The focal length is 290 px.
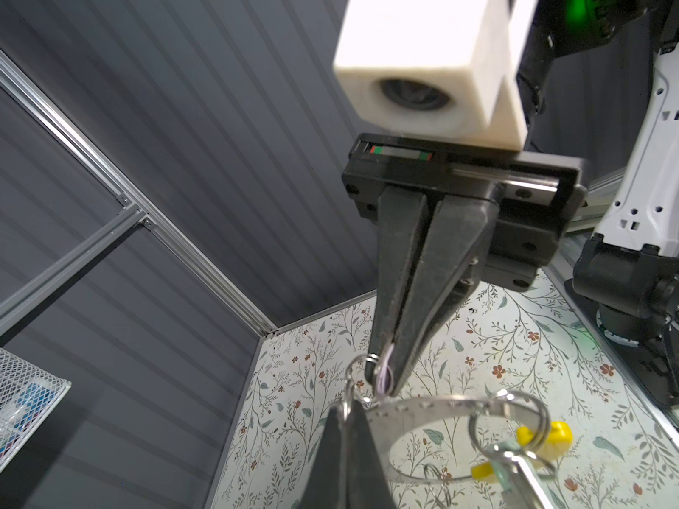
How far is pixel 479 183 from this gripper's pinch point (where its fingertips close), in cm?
9.6

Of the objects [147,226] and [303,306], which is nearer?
[147,226]

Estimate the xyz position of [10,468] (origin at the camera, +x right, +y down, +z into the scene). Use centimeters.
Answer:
(-44.3, 27.0, 39.2)

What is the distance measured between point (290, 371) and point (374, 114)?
69.6cm

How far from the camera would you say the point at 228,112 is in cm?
56.1

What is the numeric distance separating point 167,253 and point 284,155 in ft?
1.26

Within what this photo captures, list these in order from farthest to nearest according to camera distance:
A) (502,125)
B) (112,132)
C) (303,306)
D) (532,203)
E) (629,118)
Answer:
1. (303,306)
2. (112,132)
3. (629,118)
4. (532,203)
5. (502,125)

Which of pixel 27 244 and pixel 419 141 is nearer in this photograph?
pixel 419 141

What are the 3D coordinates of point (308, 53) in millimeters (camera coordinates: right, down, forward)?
(-53, -325, 496)

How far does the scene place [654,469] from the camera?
0.29m

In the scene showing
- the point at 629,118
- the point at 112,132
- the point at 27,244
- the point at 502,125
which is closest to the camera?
the point at 502,125

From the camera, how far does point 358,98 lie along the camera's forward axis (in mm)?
73

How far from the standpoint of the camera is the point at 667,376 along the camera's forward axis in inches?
12.89

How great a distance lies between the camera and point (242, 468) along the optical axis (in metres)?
0.57

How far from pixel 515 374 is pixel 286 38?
2.055 ft

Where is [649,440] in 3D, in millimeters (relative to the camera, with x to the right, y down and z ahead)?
(343, 193, 308)

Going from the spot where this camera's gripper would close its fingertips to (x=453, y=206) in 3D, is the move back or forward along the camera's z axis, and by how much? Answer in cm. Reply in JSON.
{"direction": "forward", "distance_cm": 1.9}

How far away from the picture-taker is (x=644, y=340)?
35.6 centimetres

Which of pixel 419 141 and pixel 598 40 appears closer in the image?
pixel 419 141

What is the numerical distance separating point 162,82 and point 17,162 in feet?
0.93

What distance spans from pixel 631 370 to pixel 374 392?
0.43 metres

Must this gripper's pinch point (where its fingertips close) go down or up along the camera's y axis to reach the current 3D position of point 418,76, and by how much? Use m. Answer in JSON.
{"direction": "up", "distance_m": 0.084}

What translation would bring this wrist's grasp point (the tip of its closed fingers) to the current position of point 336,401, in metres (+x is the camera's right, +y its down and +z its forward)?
(-0.006, 0.220, 0.469)

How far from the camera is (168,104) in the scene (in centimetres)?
56.2

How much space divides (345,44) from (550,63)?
0.17 m

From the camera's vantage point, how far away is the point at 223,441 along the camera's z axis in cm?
66.8

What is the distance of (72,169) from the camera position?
593 mm
